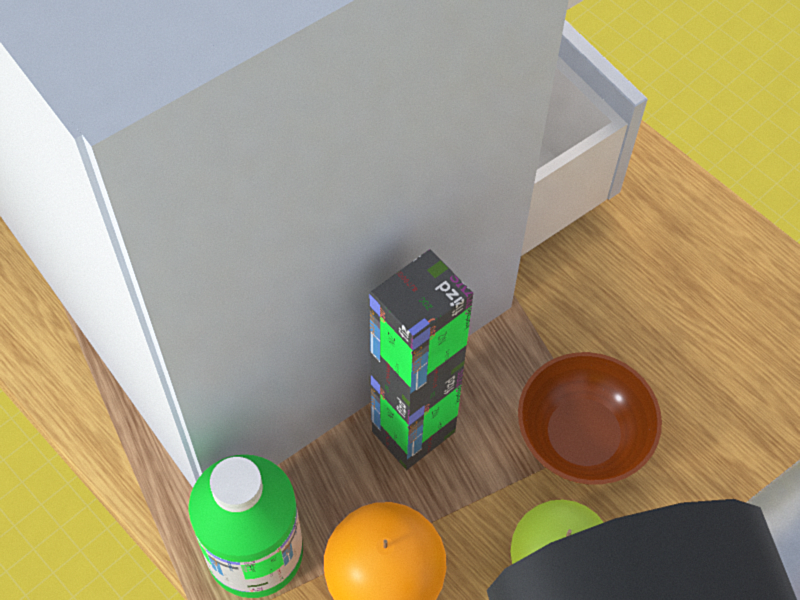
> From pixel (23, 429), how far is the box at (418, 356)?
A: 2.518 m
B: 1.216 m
B
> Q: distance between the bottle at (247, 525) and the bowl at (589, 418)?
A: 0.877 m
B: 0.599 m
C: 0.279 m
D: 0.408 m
C
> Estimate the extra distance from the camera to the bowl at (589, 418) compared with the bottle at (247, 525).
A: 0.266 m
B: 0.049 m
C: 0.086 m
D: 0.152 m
D
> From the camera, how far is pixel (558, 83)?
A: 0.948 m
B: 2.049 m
A
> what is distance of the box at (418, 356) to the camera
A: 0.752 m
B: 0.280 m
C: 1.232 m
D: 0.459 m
A
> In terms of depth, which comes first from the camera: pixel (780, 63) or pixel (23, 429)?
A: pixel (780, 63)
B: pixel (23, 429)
B
